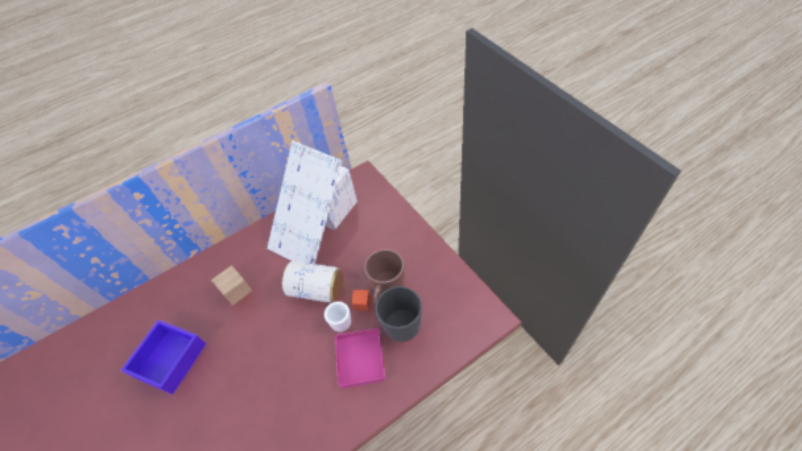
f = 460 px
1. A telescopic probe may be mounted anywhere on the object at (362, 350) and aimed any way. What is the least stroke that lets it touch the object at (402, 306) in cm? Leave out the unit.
1.1
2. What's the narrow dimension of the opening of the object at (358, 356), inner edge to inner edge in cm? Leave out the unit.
8.6
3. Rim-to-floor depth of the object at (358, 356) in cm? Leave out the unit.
1.8
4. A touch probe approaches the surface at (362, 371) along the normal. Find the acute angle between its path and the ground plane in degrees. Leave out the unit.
90
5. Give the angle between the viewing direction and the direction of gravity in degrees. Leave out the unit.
37
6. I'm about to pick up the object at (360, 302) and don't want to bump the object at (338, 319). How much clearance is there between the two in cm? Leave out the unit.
1.3
